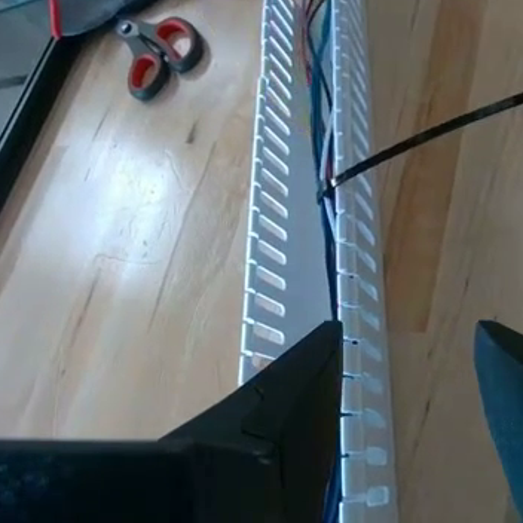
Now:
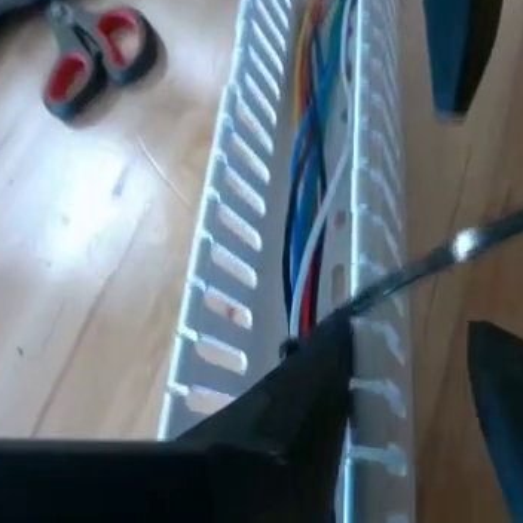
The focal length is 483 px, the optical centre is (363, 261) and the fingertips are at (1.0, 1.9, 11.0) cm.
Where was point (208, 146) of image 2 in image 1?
[248, 104]
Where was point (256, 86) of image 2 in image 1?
[276, 59]
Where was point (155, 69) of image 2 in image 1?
[203, 59]
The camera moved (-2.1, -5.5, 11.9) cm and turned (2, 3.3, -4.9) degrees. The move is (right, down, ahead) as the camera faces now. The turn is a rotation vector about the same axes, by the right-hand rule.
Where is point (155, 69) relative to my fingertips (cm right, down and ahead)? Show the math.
Match in image 1: (203, 59)
Lens distortion: small
Without the rotation = (203, 59) rotated by (-2, -3.3, 4.9) degrees = (192, 61)
Disparity in x = 192 - 155 = 37 px
Pixels from centre = 192 - 363 = -171 px
Depth = (focal length * move right - pixels from centre * move ahead) / disparity = (483 * (-2.1) - (-171) * 11.9) / 37 = (-1014.3 - (-2034.9)) / 37 = 1020.6 / 37 = 27.6 cm
Right of the camera: about -12.0 cm
Down from the camera: about -11.1 cm
From the fingertips = (right, down, depth) - fingertips = (-12.0, -11.1, 27.6) - (1.0, 1.9, 11.0) = (-13.0, -13.0, 16.6) cm
Would the fingertips close on that exact spot? no
